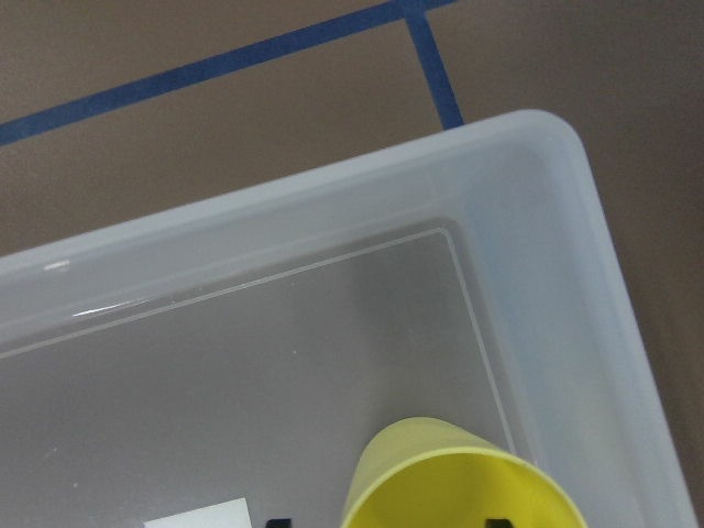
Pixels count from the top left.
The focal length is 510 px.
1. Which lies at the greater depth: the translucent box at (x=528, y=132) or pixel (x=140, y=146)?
Probably pixel (x=140, y=146).
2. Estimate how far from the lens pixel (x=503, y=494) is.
It's 21 cm away.
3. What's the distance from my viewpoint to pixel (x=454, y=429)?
Roughly 22 cm.
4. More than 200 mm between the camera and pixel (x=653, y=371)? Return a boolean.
True
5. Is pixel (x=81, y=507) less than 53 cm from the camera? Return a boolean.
True
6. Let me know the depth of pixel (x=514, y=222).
I'd say 18 cm.
